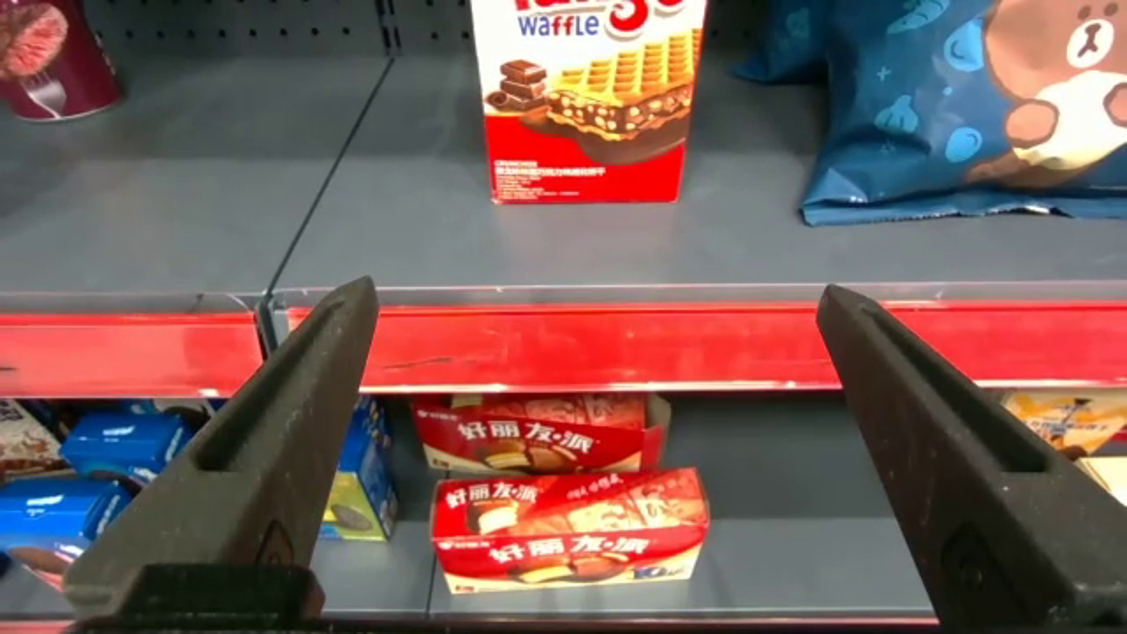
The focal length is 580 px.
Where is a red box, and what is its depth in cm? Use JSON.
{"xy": [592, 529], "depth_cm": 50.2}
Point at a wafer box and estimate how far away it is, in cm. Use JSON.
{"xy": [589, 62], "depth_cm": 27.0}
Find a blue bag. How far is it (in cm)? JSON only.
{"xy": [979, 106], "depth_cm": 25.2}
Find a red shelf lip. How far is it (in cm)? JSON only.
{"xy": [103, 354], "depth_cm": 25.6}
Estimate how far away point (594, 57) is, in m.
0.268
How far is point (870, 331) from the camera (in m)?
0.103
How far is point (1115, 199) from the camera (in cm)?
28.4
